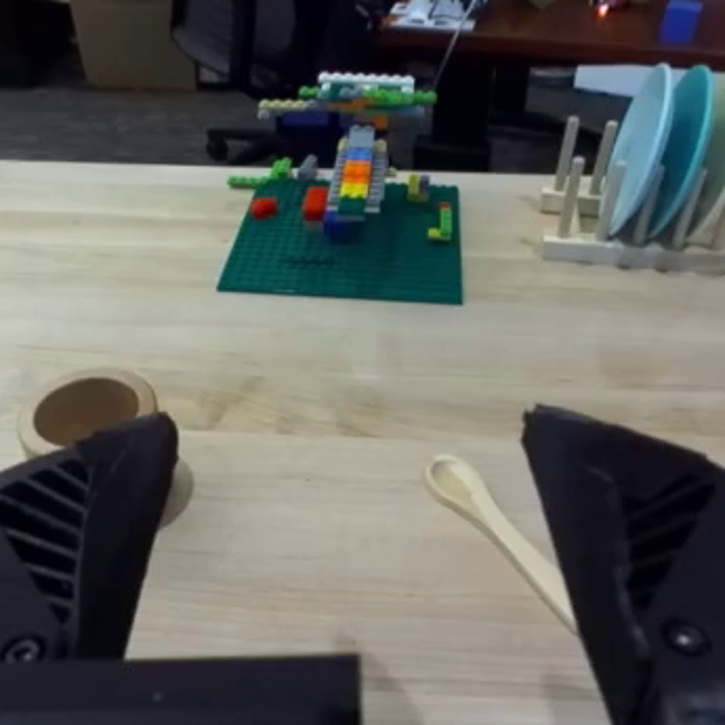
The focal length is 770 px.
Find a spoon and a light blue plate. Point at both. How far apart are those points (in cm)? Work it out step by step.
Spoon: at (454, 484), depth ≈ 37.4 cm
Light blue plate: at (694, 95), depth ≈ 48.2 cm
Difference across the image ≈ 28.2 cm
Depth difference = 48.2 - 37.4 = 10.8 cm
Distance = sqrt(difference across the image^2 + depth difference^2) = sqrt(28.2^2 + 10.8^2) = 30.2 cm
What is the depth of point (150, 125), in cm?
275.7
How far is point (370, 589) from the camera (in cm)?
33.1
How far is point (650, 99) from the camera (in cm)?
51.2
